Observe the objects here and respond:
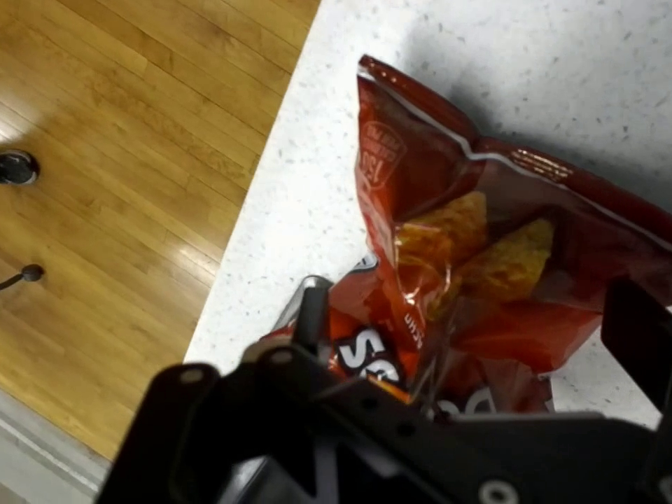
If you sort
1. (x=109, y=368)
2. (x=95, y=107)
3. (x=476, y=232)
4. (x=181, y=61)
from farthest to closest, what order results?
(x=109, y=368) → (x=95, y=107) → (x=181, y=61) → (x=476, y=232)

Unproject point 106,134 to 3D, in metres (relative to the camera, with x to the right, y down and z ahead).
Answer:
(-0.573, -0.295, 1.332)

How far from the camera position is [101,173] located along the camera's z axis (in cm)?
140.4

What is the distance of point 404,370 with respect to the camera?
0.162 metres

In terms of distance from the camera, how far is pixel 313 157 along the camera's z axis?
0.680 ft

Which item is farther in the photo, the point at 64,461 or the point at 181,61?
the point at 64,461

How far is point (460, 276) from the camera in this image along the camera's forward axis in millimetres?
149

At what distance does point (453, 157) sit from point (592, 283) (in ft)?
0.192

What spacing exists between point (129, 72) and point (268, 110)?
0.357 meters

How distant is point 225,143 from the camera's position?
3.935 ft

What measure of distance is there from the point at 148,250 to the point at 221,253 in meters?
0.248

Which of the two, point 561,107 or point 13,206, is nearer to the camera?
point 561,107

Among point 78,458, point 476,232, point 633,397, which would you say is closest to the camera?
point 476,232

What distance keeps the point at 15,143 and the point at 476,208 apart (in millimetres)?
1634

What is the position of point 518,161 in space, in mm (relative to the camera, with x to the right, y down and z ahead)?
(56, -28, 154)

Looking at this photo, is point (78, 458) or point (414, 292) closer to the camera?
point (414, 292)

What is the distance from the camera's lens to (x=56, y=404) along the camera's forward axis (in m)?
2.182

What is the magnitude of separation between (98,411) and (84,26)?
4.839 feet

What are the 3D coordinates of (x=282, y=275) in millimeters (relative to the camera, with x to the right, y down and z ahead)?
(-25, 11, 243)

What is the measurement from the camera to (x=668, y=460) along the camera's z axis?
0.073m

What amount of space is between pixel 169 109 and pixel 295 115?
1.119 m

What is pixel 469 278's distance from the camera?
0.150 m

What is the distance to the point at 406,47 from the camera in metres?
0.174
